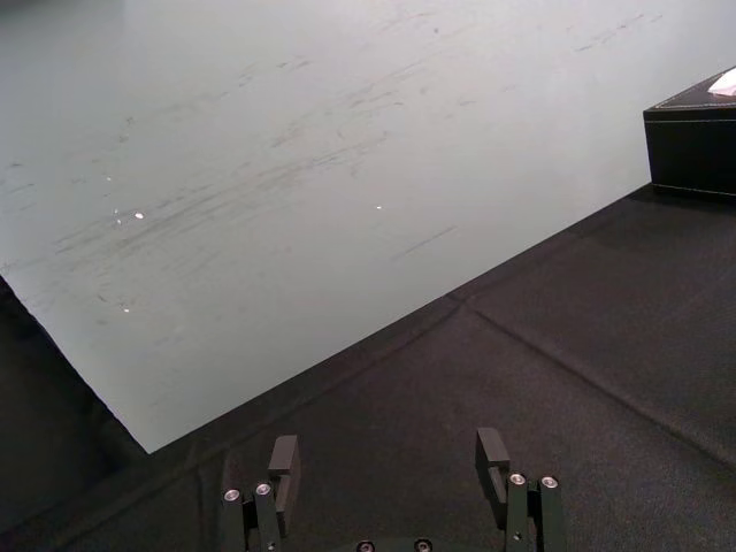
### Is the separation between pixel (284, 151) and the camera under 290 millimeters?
nope

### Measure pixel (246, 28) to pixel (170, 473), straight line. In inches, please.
Around 21.5 inches, point to point.

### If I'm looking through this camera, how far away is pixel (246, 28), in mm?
About 581 millimeters.

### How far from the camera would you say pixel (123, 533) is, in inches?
It's 17.4 inches away.

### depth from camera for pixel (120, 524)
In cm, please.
Pixel (120, 524) sits about 45.3 centimeters away.

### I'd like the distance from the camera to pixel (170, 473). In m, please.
Close to 0.498 meters.

